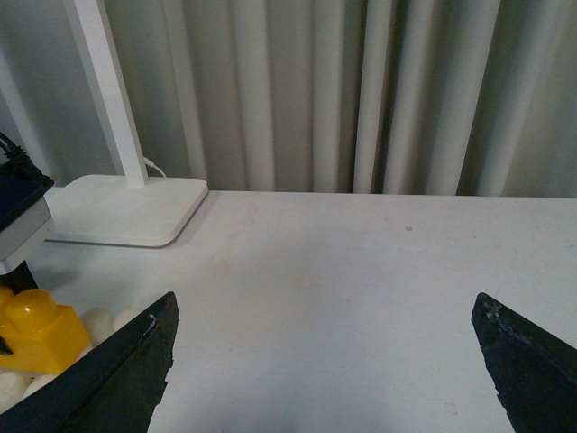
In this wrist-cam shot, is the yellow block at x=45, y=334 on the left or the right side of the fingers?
left
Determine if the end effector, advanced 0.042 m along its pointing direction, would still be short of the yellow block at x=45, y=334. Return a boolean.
True
